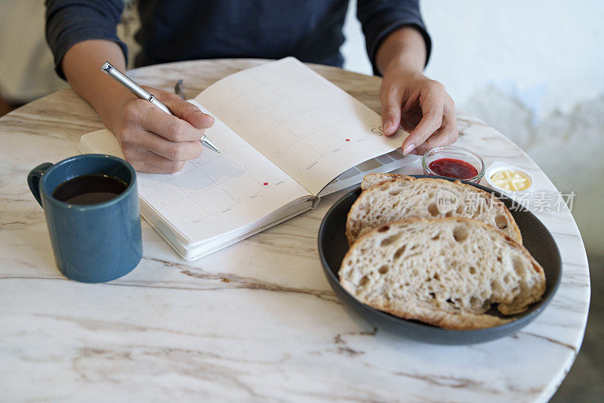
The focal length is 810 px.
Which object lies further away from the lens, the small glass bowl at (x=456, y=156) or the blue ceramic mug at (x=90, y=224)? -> The small glass bowl is more distant.
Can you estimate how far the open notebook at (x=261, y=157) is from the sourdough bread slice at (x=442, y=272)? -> They're about 21.8 centimeters apart.
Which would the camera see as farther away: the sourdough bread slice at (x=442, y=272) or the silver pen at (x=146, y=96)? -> It would be the silver pen.
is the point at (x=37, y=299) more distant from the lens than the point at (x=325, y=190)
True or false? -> False.
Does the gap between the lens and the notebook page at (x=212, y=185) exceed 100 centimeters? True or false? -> False.
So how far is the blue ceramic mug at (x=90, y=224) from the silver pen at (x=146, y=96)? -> It's about 15.7 centimeters.
